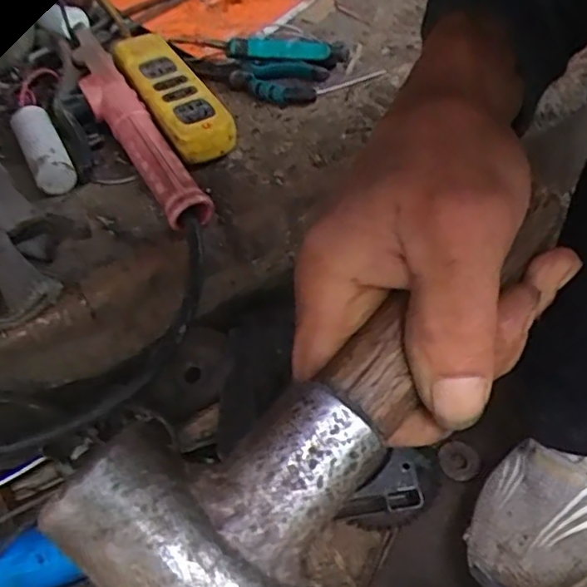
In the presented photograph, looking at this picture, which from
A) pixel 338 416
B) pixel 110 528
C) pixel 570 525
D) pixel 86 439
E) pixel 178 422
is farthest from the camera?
pixel 178 422

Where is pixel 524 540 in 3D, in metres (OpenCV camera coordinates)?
(0.158, 0.170, 0.409)

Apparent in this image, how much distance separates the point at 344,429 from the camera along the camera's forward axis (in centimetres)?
17.6

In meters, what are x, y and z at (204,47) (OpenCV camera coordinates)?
(-0.100, -0.278, 0.673)

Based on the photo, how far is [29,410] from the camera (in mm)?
446

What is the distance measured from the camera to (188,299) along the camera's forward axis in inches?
19.16

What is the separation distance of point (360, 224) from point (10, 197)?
41.3cm

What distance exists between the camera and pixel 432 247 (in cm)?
17.6

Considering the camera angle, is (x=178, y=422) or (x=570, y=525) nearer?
(x=570, y=525)

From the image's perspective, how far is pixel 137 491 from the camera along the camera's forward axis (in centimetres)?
15.8

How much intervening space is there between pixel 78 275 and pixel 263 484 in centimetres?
37.9

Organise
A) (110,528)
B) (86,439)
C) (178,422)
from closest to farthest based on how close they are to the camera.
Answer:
(110,528), (86,439), (178,422)

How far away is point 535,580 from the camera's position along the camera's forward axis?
39.6 centimetres

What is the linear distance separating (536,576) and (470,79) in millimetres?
337

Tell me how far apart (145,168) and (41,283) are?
0.139m

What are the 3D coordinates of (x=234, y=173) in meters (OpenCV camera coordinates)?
(-0.055, -0.112, 0.554)

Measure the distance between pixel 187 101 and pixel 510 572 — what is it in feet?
1.540

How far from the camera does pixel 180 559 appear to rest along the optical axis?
0.505 feet

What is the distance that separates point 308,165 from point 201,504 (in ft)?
1.417

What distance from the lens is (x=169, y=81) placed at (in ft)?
1.916

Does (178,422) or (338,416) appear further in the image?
(178,422)

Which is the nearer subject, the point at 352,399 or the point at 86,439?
the point at 352,399

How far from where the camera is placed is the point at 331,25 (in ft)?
2.302
